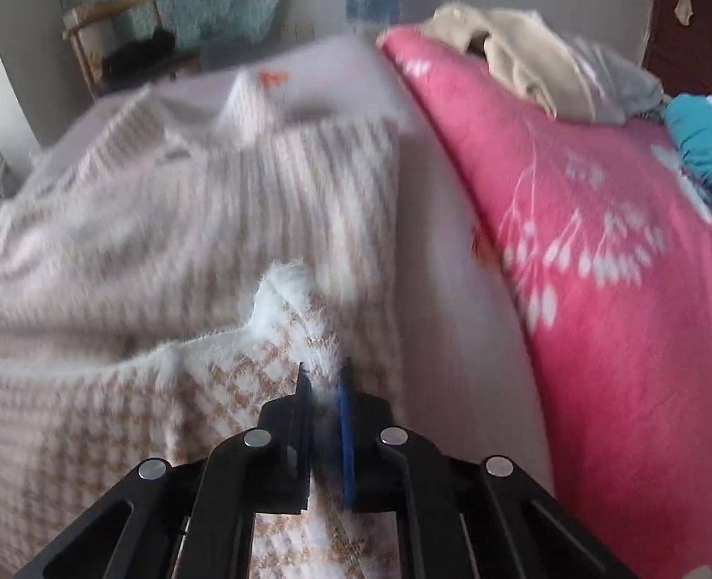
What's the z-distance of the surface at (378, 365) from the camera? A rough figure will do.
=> about 6in
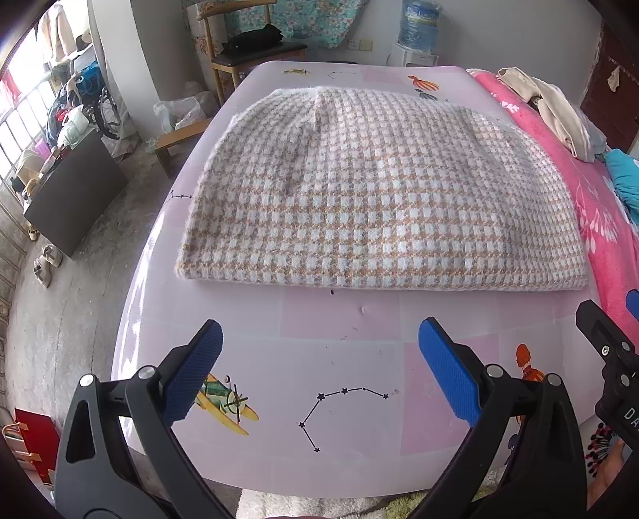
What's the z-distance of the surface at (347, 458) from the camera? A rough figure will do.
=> about 5in
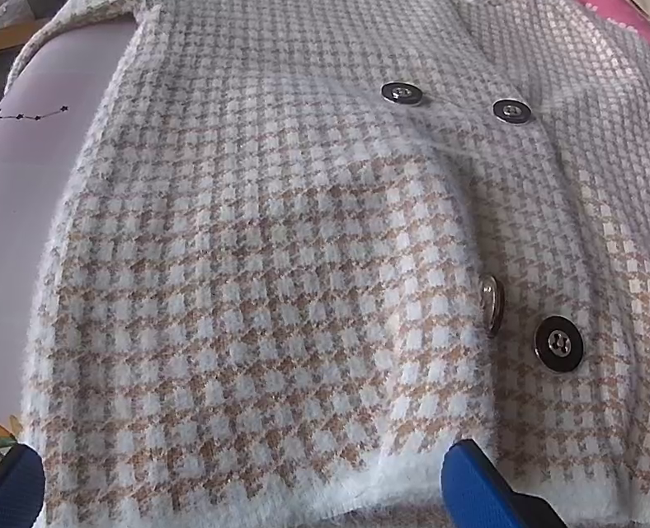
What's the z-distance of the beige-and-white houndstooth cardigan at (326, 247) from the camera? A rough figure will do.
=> about 9in
